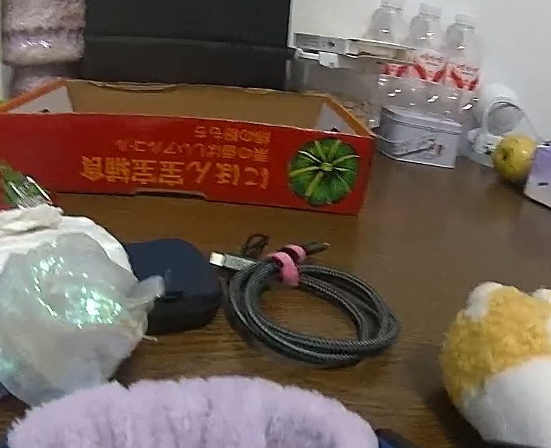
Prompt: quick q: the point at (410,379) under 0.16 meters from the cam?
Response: No

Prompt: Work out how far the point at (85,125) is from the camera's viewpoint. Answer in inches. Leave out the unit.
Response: 15.3

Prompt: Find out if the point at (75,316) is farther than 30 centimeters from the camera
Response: No

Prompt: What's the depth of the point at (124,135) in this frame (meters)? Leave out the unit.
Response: 0.394

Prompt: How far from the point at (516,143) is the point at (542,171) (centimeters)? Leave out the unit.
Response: 7.1

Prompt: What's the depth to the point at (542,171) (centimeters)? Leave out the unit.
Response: 59.7

